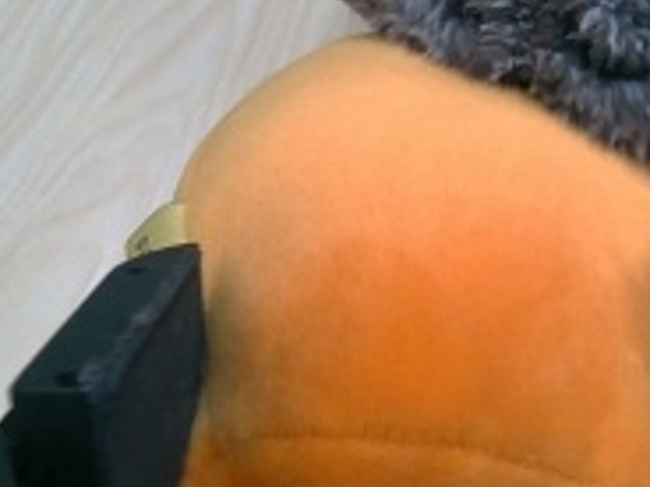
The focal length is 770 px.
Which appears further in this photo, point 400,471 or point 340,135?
point 340,135

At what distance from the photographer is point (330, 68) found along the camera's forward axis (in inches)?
4.75

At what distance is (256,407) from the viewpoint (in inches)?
3.57

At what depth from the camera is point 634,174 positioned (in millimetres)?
119

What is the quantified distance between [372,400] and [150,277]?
0.029 m

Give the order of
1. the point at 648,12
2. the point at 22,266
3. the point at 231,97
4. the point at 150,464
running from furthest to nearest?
the point at 231,97
the point at 22,266
the point at 648,12
the point at 150,464

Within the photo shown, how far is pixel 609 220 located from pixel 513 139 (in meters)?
0.025

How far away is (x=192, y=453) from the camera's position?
92 mm

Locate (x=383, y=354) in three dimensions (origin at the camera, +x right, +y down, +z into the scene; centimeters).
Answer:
(0.7, 1.3, 8.8)

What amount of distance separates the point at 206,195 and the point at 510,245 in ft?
0.145

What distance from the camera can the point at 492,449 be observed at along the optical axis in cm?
8.4

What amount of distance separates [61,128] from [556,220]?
21.4 cm

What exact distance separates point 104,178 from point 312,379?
18.2 cm

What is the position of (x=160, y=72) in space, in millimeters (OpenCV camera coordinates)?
(-59, -62, 282)

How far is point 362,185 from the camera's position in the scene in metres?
0.104

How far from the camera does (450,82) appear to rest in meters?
0.127

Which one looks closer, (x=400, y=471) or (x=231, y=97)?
(x=400, y=471)

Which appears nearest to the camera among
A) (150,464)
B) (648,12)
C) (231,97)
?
(150,464)

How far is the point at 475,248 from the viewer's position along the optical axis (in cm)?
9.1

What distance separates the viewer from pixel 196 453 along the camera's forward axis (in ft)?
0.303

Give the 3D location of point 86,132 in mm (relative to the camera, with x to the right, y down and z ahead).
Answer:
(-81, -38, 267)

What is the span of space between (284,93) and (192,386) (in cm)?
4.8

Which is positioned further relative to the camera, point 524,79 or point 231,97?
point 231,97
